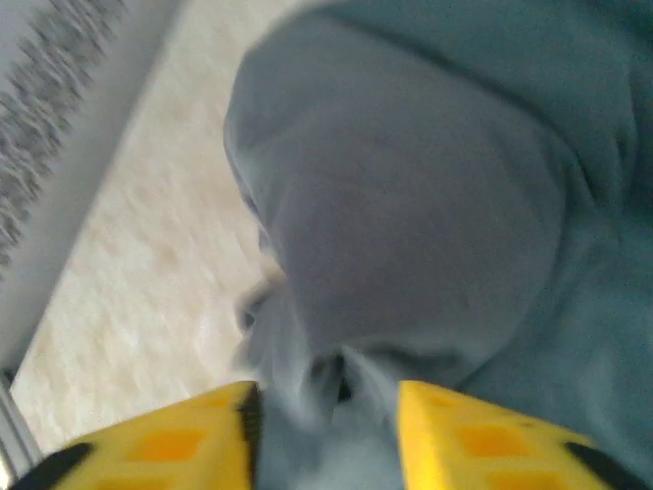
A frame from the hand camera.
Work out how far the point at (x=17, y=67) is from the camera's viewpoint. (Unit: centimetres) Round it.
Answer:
41 centimetres
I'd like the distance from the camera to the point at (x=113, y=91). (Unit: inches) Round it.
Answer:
19 inches
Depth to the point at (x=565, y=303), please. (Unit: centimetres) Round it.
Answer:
21 centimetres
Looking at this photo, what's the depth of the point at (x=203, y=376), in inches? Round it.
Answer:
13 inches
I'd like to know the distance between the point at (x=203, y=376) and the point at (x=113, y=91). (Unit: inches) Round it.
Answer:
14 inches
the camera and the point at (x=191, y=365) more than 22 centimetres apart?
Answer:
yes
